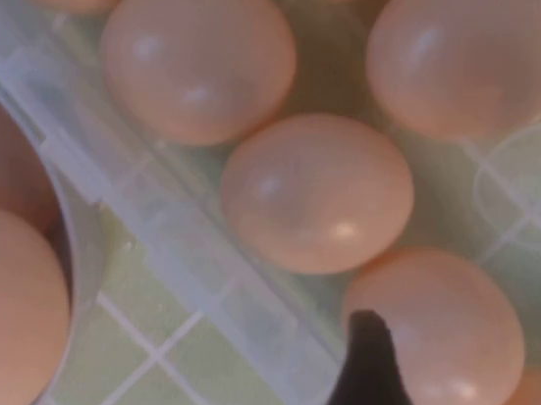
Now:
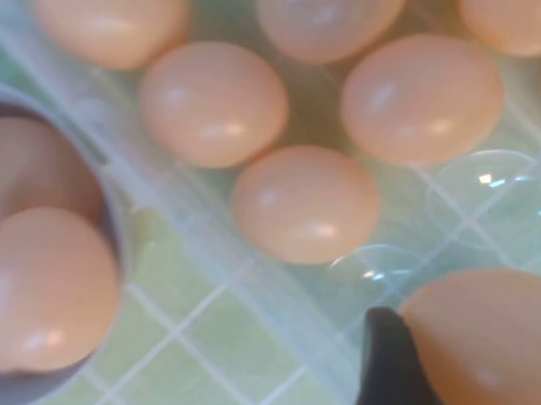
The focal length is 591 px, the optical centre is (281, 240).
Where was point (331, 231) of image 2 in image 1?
[350, 231]
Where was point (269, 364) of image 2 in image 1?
[273, 396]
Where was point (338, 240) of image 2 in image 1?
[361, 242]
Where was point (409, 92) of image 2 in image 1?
[461, 37]
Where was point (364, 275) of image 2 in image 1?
hidden
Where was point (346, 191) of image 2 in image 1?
[371, 176]
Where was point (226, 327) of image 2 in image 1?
[219, 349]
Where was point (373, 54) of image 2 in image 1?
out of view
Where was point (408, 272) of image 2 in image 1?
hidden
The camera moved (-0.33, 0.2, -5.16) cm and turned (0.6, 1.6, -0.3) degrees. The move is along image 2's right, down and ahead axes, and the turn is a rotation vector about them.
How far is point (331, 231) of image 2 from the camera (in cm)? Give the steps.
Match in image 1: (350, 231)
Lens distortion: small
Without the rotation = (350, 231) rotated by (-0.6, -1.6, 0.3) degrees = (333, 238)
Disparity in y = 238 - 231 = 7 px, too small to triangulate
Estimated depth ≈ 20.2 cm
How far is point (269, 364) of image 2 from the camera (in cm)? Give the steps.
Match in image 1: (273, 396)
Lens distortion: small
Without the rotation = (273, 396) rotated by (-0.6, -1.6, 0.3) degrees = (256, 403)
Disparity in y = 403 - 364 = 39 px
Pixels from centre = 403 - 240 = 163 px
Depth = (focal length · move down - pixels from centre · move ahead) / disparity = (591 · 0.2 - 163 · (-5.16)) / 39 = (118.2 - (-841.08)) / 39 = 959.28 / 39 = 24.6 cm
